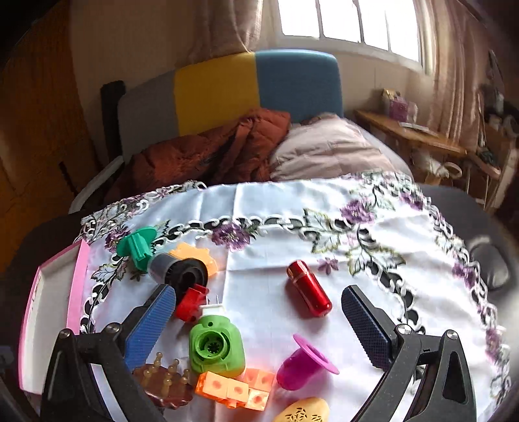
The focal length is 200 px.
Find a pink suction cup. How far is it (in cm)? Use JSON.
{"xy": [307, 361], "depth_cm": 13.2}
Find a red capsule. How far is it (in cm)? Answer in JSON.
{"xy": [303, 279], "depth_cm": 21.0}
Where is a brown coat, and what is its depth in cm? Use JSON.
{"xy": [231, 153], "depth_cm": 56.8}
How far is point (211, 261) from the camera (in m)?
0.24
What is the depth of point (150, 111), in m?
0.74
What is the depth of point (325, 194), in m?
0.35
